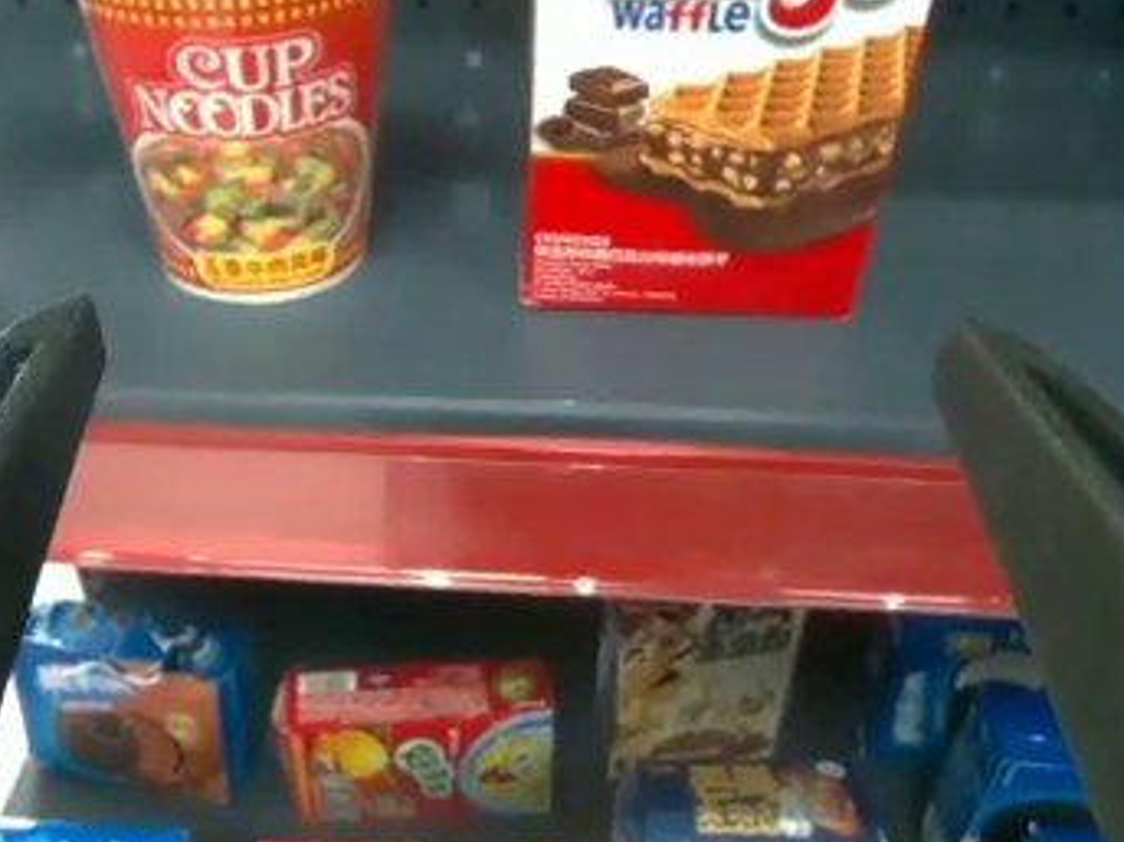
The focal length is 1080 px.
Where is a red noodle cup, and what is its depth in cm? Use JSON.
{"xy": [224, 83], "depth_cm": 27.4}
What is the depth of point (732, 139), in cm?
28.3
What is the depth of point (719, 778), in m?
0.484
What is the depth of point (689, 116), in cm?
27.9
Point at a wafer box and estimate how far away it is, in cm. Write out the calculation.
Position in the image: (745, 57)
Opposite edges: (535, 46), (914, 63)
Size in pixels = sqrt((914 - 535)^2 + (63 - 46)^2) = 379 px
Real size ≈ 9.5 cm
Depth = focal length * real size / size in pixels = 1080 * 9.5 / 379 = 27.1 cm
